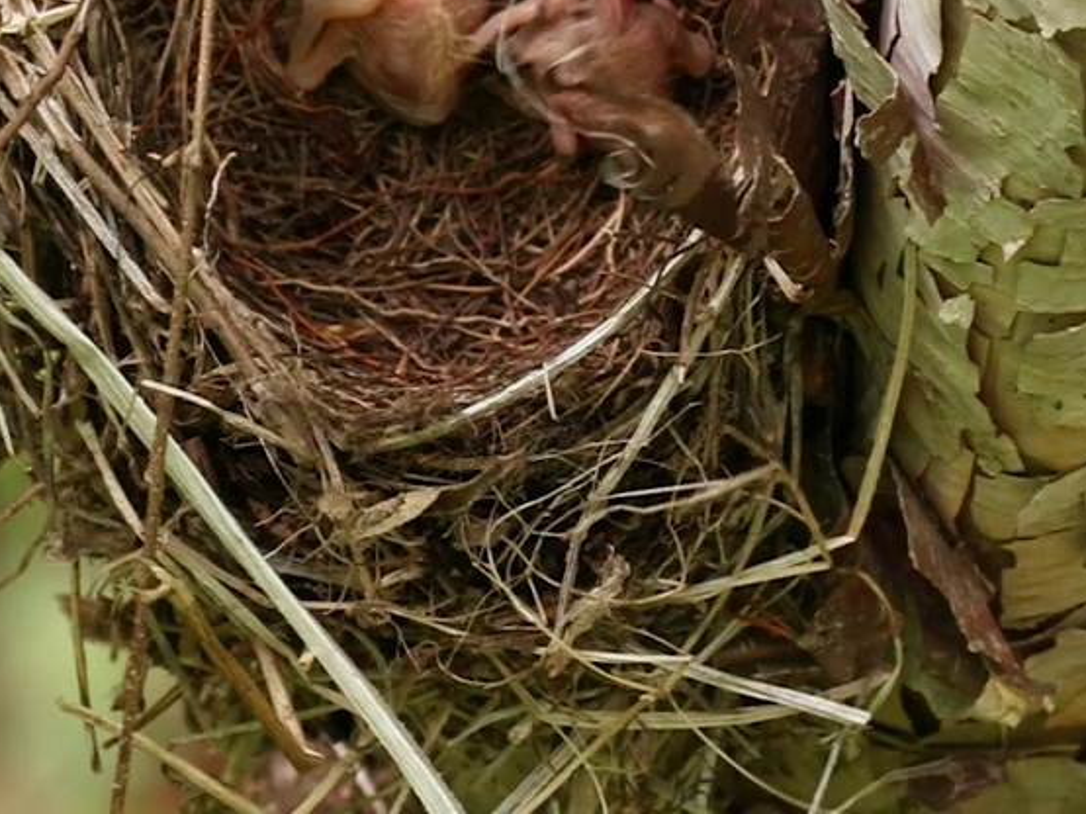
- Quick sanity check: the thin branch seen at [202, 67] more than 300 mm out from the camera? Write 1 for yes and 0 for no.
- 1
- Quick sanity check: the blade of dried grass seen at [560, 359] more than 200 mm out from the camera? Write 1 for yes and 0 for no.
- 1
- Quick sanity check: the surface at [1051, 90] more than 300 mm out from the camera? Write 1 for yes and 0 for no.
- 1
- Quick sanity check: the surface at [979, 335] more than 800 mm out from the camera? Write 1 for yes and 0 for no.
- 0
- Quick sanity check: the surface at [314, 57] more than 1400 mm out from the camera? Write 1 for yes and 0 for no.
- 0
